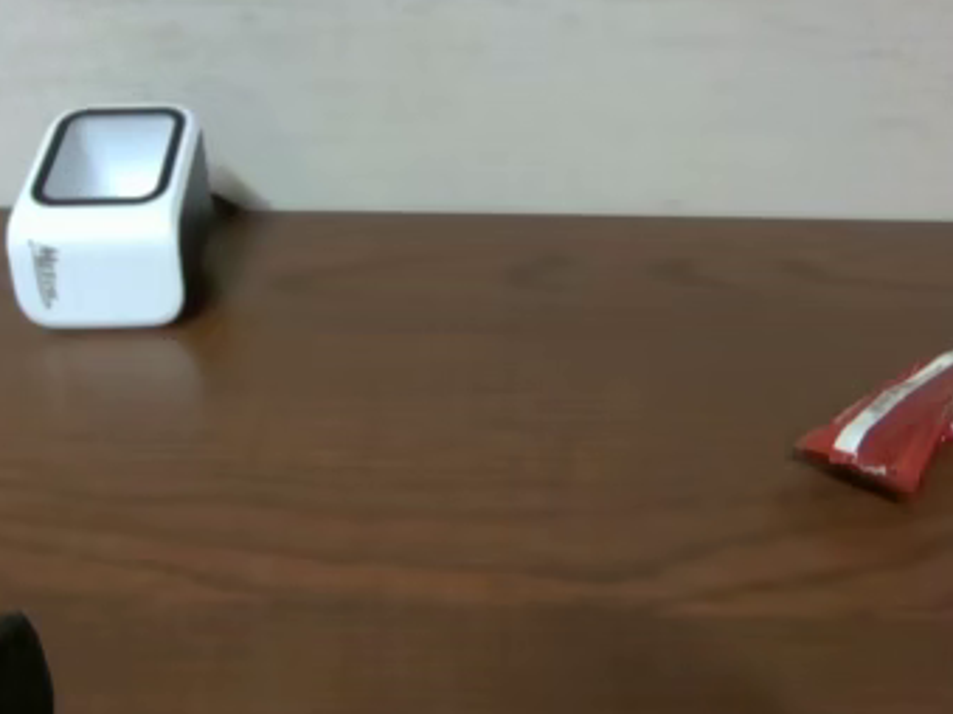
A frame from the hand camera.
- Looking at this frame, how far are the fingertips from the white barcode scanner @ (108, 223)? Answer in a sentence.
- Right now, the white barcode scanner @ (108, 223) is 41.8 centimeters from the gripper tips.
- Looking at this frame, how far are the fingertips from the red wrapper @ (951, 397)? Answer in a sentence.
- Right now, the red wrapper @ (951, 397) is 34.9 centimeters from the gripper tips.
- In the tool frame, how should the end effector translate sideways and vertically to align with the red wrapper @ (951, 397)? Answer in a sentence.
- Aligning the claw with the red wrapper @ (951, 397) in the gripper's own frame takes 19.5 centimeters to the right and 10.9 centimeters down.
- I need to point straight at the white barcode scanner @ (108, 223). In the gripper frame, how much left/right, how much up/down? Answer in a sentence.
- To line the gripper up with the white barcode scanner @ (108, 223) in its own frame, it should move 19.1 centimeters to the left and 6.4 centimeters down.
